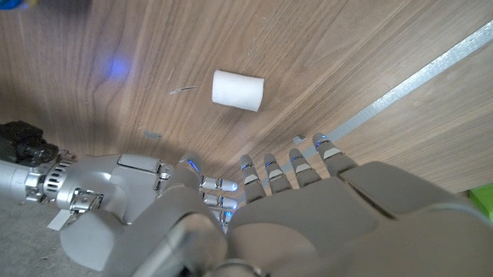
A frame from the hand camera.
I'd like the real length of the bandage roll at (238, 91), please. A rough figure will do. Answer in a sentence.
=> The longest visible dimension of the bandage roll at (238, 91) is 2 in.
